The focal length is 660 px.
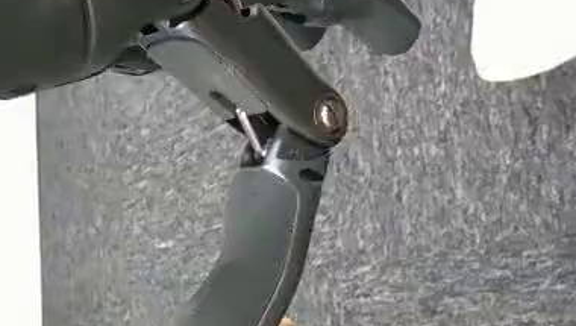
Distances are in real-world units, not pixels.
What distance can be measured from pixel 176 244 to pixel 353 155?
403 millimetres

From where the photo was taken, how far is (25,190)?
1488 millimetres

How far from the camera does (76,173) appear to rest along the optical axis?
132.1cm

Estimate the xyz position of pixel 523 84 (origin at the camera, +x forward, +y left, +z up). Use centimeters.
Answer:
(63.5, -22.6, 7.5)

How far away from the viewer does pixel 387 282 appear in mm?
721

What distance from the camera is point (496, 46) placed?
45.3 cm

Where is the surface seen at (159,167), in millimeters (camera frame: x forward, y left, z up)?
(1113, 214, -9)

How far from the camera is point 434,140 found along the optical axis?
27.61 inches

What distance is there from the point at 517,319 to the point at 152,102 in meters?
0.745

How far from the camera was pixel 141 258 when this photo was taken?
1122 millimetres

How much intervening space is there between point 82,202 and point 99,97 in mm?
206

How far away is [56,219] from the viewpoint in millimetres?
1360

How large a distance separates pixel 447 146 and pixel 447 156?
0.011 m

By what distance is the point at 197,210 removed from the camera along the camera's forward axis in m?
1.024

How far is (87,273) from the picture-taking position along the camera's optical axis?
1.251 metres

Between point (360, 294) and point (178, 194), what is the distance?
1.393 feet

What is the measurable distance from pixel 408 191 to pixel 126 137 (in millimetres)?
643

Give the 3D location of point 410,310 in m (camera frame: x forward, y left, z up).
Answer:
(0.695, -0.131, -0.158)
